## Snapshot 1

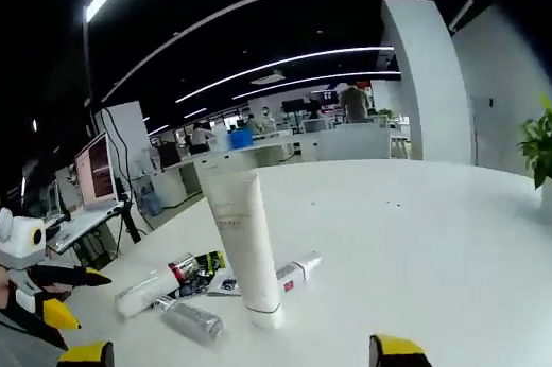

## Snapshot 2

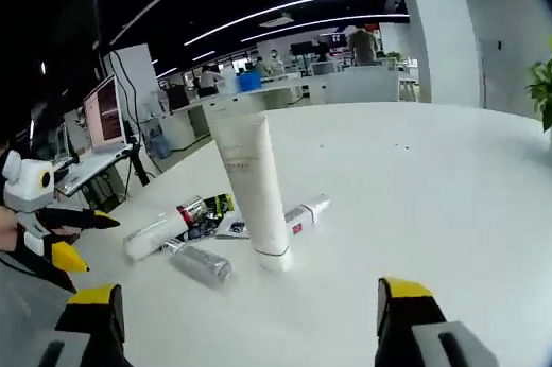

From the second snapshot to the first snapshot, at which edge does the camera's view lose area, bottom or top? bottom
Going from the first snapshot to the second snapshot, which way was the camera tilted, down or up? down
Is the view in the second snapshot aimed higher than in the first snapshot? no
